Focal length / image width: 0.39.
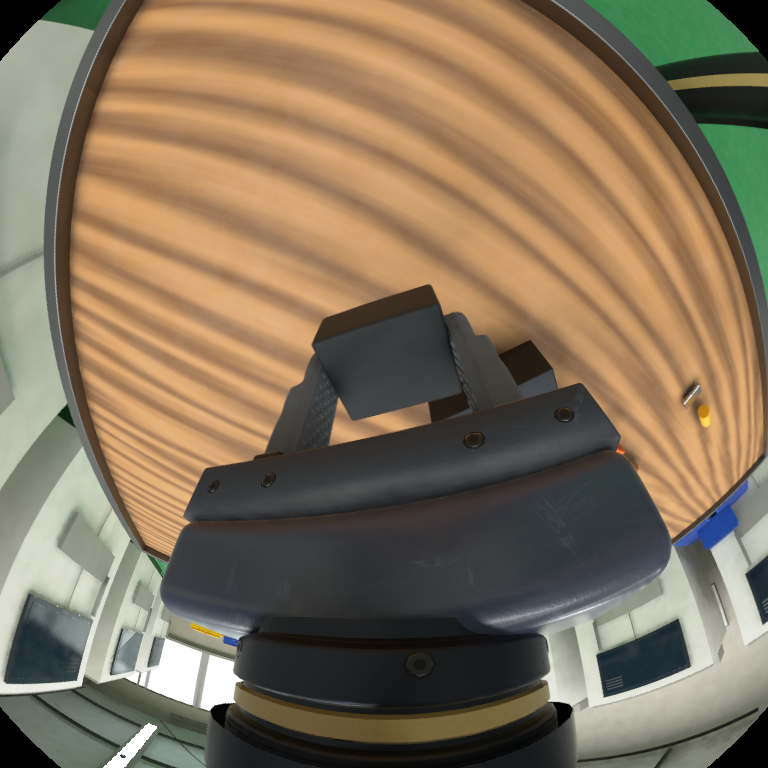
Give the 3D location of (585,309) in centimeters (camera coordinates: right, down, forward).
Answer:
(18.6, -6.9, 23.0)

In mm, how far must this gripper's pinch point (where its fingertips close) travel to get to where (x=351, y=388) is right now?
29

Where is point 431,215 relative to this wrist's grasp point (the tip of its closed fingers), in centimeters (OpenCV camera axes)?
(3.1, -10.4, 4.0)

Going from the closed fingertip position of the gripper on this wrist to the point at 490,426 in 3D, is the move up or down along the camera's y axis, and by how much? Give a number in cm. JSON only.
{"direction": "down", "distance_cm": 2.8}

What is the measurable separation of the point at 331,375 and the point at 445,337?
0.182 feet

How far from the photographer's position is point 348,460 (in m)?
0.067

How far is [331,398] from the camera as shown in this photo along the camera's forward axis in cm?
14.0

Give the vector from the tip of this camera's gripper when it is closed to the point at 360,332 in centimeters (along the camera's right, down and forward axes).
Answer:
(-1.3, -0.3, -2.7)

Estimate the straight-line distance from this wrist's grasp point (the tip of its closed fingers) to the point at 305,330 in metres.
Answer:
0.122

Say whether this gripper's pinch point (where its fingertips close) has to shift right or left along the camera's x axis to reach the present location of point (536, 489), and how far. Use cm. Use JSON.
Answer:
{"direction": "right", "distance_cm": 2.3}

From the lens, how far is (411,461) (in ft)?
0.202

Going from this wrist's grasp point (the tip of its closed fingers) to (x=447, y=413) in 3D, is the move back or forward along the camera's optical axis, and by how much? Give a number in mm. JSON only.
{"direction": "forward", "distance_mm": 88}

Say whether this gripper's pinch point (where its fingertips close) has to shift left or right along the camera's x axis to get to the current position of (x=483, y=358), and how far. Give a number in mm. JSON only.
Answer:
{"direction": "right", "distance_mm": 32}

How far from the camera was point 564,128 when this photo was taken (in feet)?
0.464

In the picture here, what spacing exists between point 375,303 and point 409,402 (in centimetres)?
5.2

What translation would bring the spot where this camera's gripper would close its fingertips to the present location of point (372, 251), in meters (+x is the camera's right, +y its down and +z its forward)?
(-0.012, -0.081, 0.057)

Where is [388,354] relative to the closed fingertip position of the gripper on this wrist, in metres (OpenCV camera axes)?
(-0.001, 0.005, -0.020)

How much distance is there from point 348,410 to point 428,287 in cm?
7.3

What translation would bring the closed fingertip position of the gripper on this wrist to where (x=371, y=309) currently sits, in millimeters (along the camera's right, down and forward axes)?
(-9, -17, -15)

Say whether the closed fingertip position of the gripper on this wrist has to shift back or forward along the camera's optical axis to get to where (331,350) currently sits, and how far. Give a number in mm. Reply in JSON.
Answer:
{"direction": "back", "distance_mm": 21}
